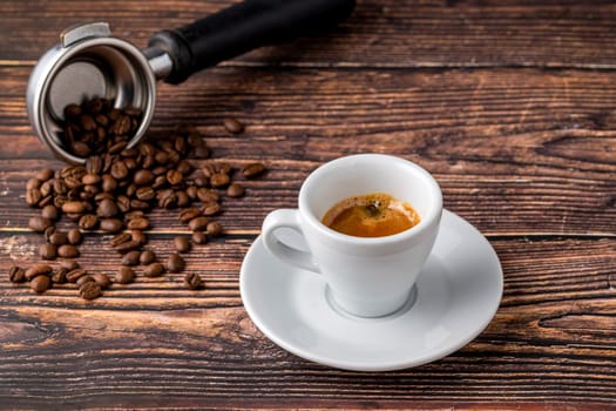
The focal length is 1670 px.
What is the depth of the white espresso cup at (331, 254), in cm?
82.0
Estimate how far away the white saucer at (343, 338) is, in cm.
82.7
